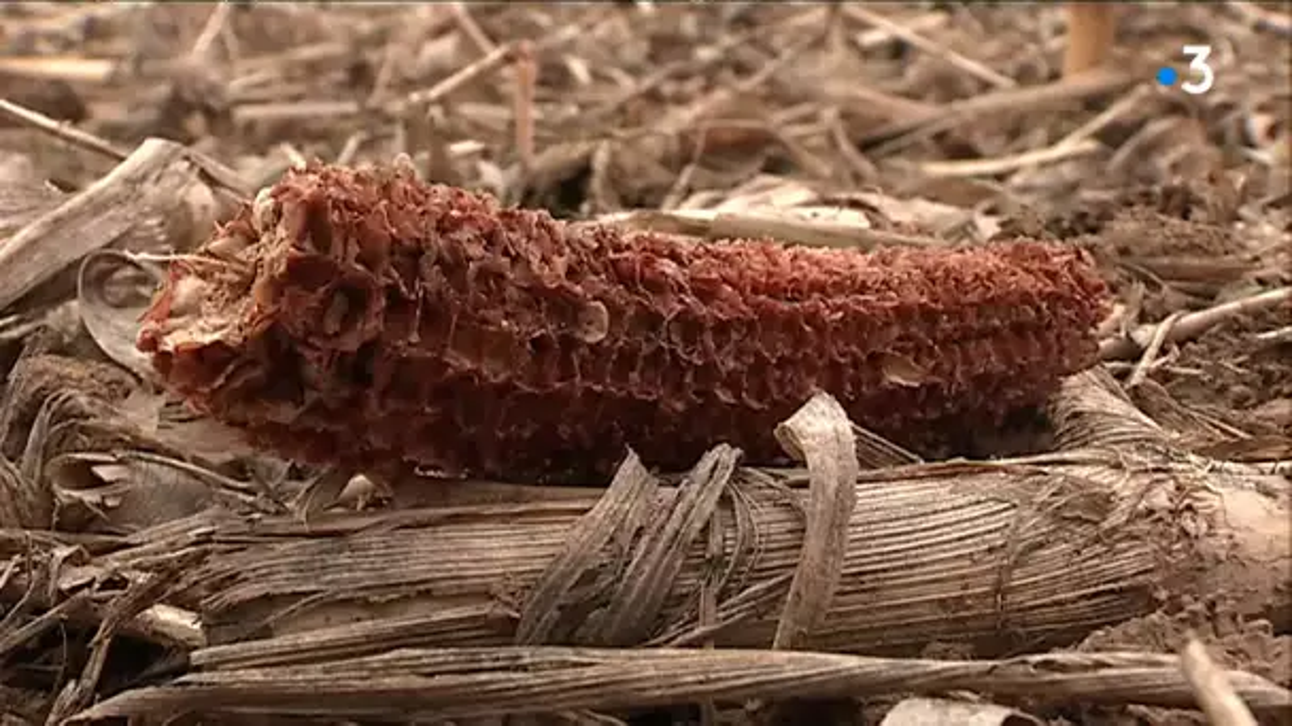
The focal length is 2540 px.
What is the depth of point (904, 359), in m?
0.431
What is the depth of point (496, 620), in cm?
39.0
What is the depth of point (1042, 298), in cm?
44.2
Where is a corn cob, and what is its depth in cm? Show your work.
Position in the image: (589, 334)
Endpoints: (147, 325), (1091, 342)
Size in pixels = √((1091 - 147)² + (342 - 325)²) = 944 px
Physical size ≈ 15.0 cm
Distance = focal length × physical size / size in pixels = 2540 × 15.0 / 944 = 40.4 cm
